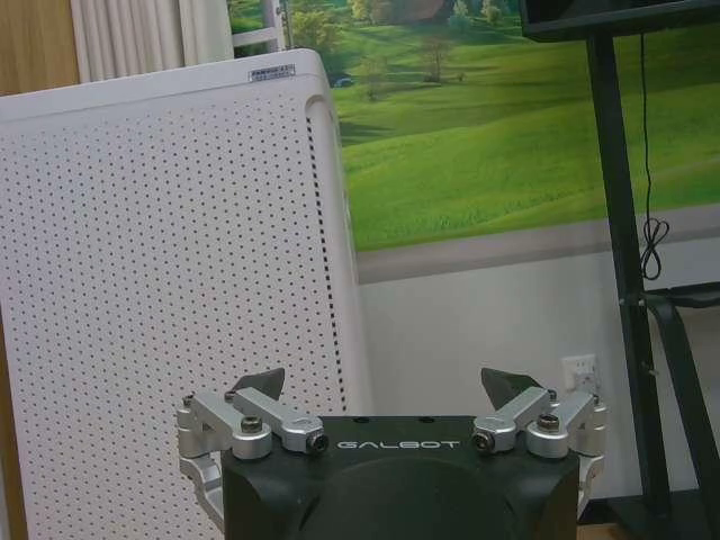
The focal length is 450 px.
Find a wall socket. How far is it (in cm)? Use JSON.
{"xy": [578, 368], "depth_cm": 112.1}
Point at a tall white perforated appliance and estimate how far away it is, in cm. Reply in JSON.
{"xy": [176, 246], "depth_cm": 66.2}
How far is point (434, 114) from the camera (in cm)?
114.7
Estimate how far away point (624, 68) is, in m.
1.11
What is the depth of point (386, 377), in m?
1.17
